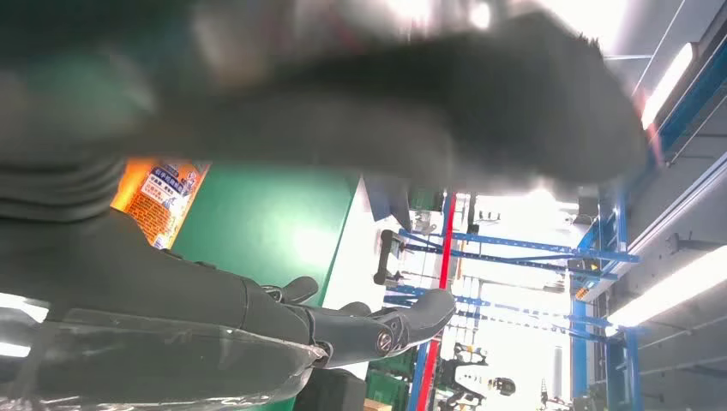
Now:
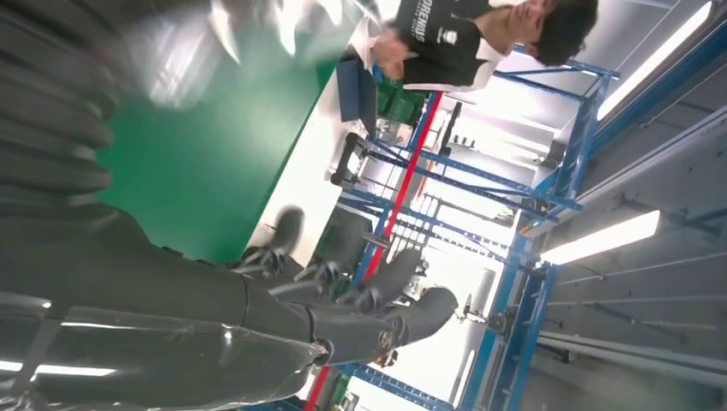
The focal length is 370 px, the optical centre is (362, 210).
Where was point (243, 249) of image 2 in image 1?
hidden
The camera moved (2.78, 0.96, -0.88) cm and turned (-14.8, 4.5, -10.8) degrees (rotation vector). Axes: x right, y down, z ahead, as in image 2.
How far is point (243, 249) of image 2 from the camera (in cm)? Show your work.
Match in image 1: hidden, so can't triangulate
Depth ≈ 67.5 cm
